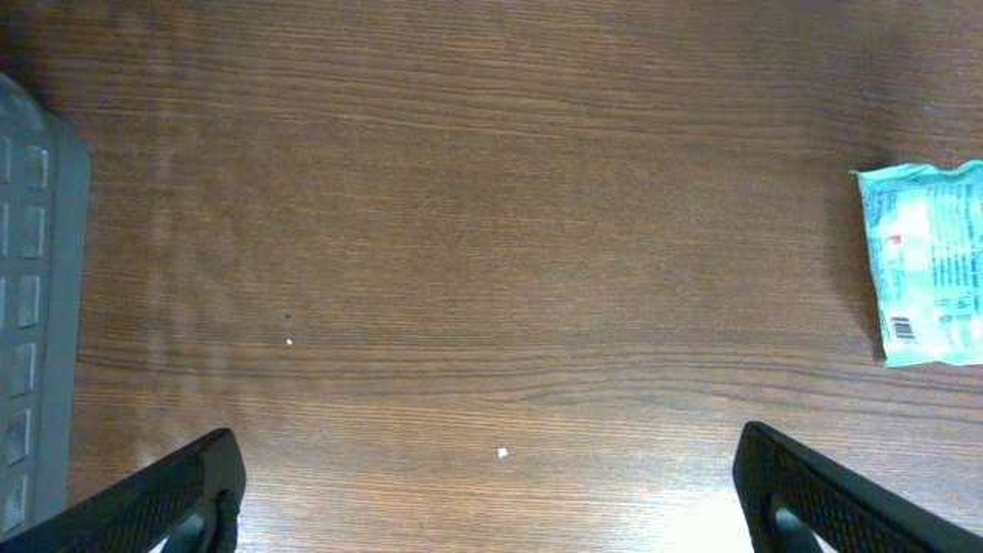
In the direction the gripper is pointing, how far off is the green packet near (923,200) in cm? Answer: 21.3 centimeters
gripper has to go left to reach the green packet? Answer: No
